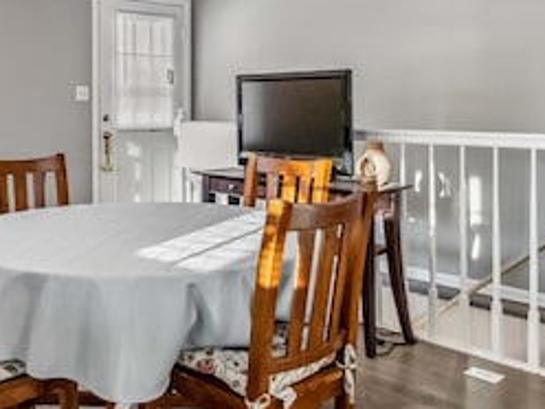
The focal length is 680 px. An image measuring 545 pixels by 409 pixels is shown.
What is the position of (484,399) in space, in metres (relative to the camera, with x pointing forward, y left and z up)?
(3.02, -0.83, -0.77)

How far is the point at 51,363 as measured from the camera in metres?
1.70

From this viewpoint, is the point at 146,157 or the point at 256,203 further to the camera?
the point at 146,157

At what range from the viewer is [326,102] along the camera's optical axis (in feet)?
12.4

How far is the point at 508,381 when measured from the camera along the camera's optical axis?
3.22m

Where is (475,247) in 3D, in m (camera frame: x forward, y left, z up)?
(4.59, -1.23, -0.25)

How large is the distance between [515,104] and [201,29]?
2845 mm

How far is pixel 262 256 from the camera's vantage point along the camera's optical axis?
1678 mm

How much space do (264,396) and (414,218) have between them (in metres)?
3.19

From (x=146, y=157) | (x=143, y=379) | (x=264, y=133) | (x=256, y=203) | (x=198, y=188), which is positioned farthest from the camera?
(x=146, y=157)

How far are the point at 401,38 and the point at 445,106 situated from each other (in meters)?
0.57

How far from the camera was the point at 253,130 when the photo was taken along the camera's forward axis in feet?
13.8

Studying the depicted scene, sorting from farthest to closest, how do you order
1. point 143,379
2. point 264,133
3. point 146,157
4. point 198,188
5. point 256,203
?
point 146,157 → point 198,188 → point 264,133 → point 256,203 → point 143,379

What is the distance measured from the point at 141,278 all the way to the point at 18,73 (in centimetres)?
367

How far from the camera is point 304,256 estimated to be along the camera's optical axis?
1746 millimetres

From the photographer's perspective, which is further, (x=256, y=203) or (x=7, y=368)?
(x=256, y=203)

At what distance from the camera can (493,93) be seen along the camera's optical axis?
439 cm

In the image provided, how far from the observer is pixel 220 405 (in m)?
1.84

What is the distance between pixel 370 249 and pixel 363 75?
79.1 inches

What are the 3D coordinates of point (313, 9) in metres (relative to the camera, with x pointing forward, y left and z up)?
(5.18, -0.29, 1.49)

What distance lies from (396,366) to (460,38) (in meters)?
2.22

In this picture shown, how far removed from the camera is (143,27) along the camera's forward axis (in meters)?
5.67

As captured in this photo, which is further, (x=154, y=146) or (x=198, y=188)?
(x=154, y=146)
